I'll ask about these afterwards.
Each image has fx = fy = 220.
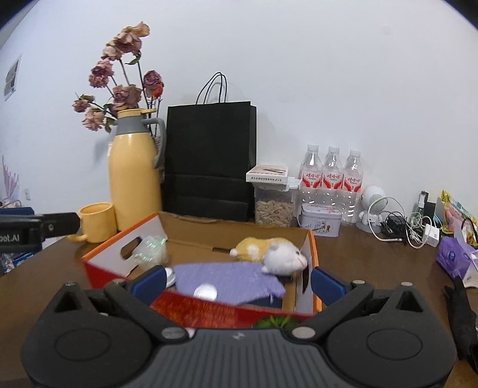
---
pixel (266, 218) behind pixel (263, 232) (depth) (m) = 0.15
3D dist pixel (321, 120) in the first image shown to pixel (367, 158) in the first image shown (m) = 0.18
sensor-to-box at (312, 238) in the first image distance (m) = 0.36
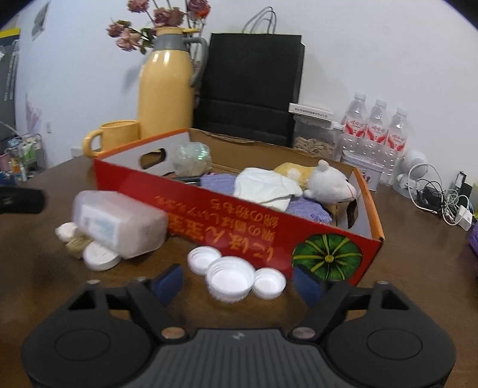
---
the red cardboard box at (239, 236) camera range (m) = 0.19
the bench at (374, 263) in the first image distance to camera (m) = 0.41
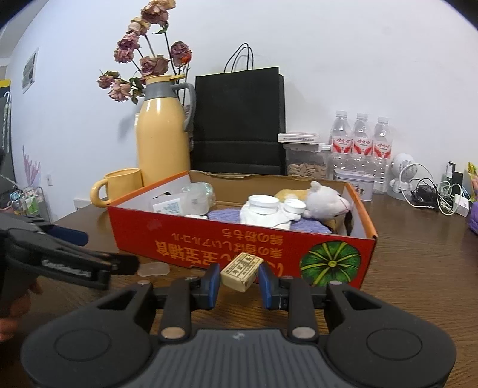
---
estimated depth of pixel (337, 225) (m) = 0.33
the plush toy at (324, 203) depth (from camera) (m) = 0.27
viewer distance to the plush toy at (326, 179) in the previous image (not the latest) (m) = 0.25
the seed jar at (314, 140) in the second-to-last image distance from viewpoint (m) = 0.47
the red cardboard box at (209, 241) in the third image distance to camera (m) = 0.23
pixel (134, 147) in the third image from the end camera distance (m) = 0.47
